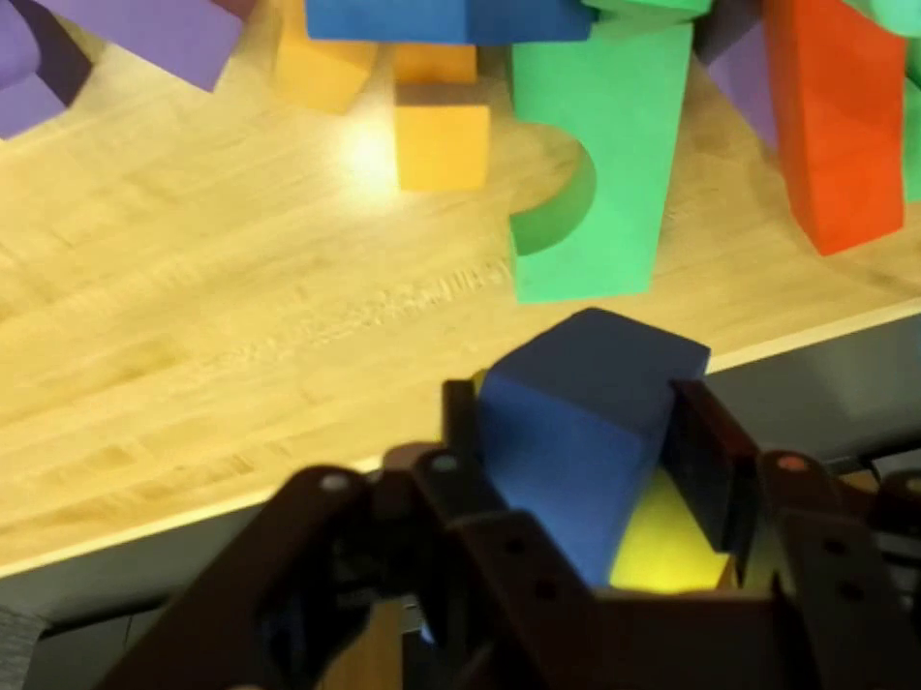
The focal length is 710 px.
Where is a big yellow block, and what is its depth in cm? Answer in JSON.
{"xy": [441, 109], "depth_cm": 26.7}
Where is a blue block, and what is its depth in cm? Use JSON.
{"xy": [574, 400], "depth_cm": 15.2}
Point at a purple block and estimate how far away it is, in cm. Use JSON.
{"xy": [729, 49], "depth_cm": 29.5}
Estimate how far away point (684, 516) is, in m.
0.157
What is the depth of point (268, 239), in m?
0.403
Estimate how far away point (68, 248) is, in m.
0.400
